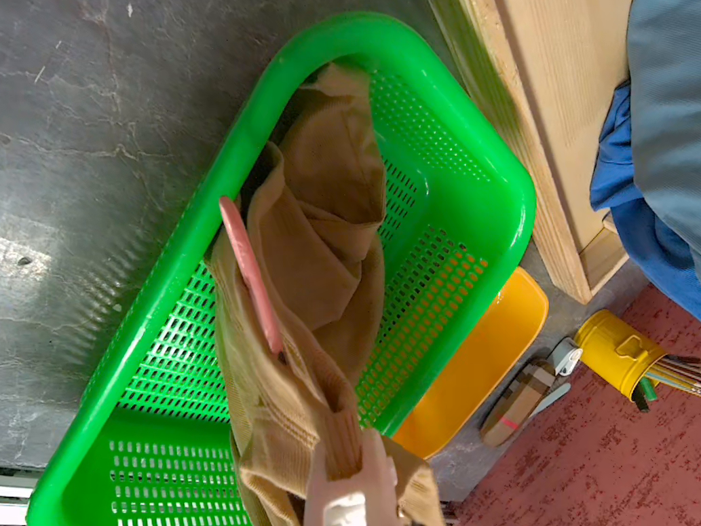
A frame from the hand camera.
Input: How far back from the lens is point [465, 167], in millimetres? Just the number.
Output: 355
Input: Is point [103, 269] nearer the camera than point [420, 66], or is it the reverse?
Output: point [420, 66]
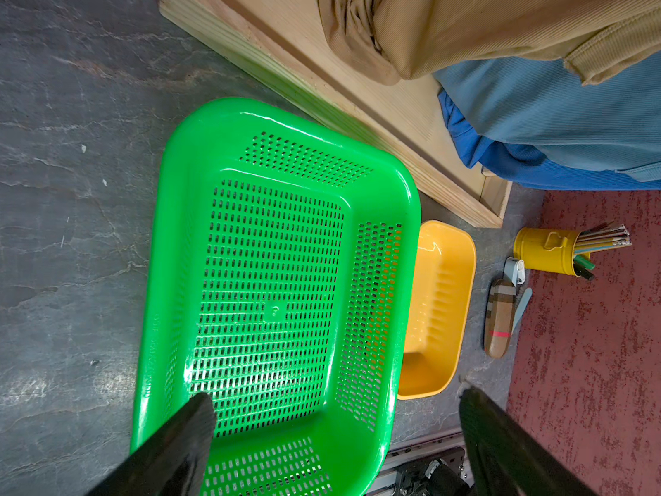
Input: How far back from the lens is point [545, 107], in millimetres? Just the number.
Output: 318
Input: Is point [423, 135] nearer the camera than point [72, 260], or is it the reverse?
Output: point [72, 260]
